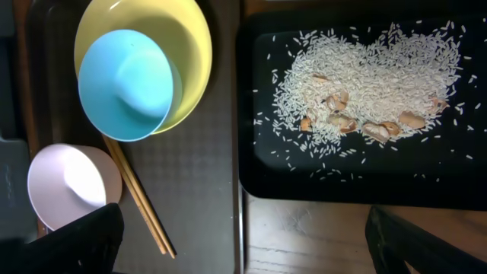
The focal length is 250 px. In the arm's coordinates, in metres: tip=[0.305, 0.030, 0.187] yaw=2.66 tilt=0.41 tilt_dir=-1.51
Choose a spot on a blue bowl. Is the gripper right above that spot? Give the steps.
Blue bowl: at (125, 84)
Spot straight below the gripper: (279, 152)
Offset right in the image ≈ -0.189 m
Offset up in the image ≈ 0.079 m
Image right, in the arm's axes = (cos(yaw), sin(yaw)) = (cos(2.66), sin(2.66)) = (-0.886, 0.463)
Image up, in the arm's axes = (-sin(yaw), cos(yaw)) = (-0.463, -0.886)
Move = offset right * image right + offset up * image up = -0.189 * (-0.886, 0.463) + 0.079 * (-0.463, -0.886) = (0.131, -0.158) m
Goal = tip + move = (0.305, 0.030) + (0.131, -0.158) = (0.436, -0.128) m
Distance to move = sqrt(0.131^2 + (-0.158)^2) = 0.205 m
Lined up (within 0.02 m)? 0.205 >= 0.02, so no
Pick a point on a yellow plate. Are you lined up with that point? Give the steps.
Yellow plate: at (186, 46)
Spot straight below the gripper: (279, 152)
Offset right in the image ≈ -0.110 m
Offset up in the image ≈ 0.123 m
Image right, in the arm's axes = (cos(yaw), sin(yaw)) = (cos(2.66), sin(2.66)) = (-0.886, 0.463)
Image up, in the arm's axes = (-sin(yaw), cos(yaw)) = (-0.463, -0.886)
Move = offset right * image right + offset up * image up = -0.110 * (-0.886, 0.463) + 0.123 * (-0.463, -0.886) = (0.041, -0.160) m
Goal = tip + move = (0.305, 0.030) + (0.041, -0.160) = (0.346, -0.130) m
Distance to move = sqrt(0.041^2 + (-0.160)^2) = 0.165 m
Lined up (within 0.02 m)? 0.165 >= 0.02, so no
